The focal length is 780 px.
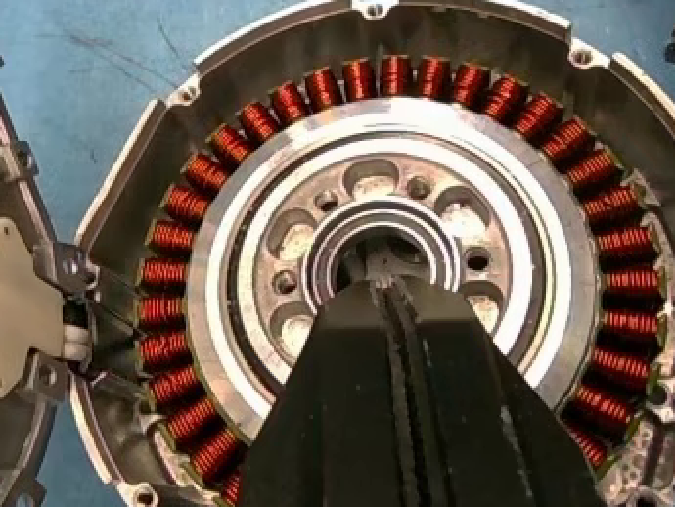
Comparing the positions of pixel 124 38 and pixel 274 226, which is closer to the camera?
pixel 274 226

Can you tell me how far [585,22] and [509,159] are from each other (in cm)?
5.7

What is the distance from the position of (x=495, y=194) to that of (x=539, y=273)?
0.013 meters

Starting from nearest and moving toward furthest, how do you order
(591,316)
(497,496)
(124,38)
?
(497,496) → (591,316) → (124,38)

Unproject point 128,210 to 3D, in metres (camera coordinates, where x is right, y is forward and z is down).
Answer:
(-0.034, 0.124, -0.007)

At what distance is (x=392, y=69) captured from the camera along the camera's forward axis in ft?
0.415

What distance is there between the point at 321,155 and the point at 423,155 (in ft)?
0.052

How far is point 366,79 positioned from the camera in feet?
0.418

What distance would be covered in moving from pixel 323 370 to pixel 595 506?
0.027 metres

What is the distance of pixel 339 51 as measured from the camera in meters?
0.130

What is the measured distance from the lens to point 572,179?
0.114 meters

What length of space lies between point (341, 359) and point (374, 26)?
6.9cm

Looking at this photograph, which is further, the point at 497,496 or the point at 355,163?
the point at 355,163

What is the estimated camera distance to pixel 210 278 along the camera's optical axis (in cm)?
11.7

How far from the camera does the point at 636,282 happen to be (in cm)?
10.7

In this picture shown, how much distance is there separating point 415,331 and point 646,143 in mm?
53

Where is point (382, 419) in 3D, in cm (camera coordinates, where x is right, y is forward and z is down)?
(0.4, 6.9, 1.5)

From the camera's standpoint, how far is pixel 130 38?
0.557ft

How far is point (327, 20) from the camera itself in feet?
0.417

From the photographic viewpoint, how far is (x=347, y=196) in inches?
4.59

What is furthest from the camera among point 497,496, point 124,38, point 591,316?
point 124,38

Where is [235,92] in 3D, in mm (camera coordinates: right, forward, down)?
(-17, 132, -28)
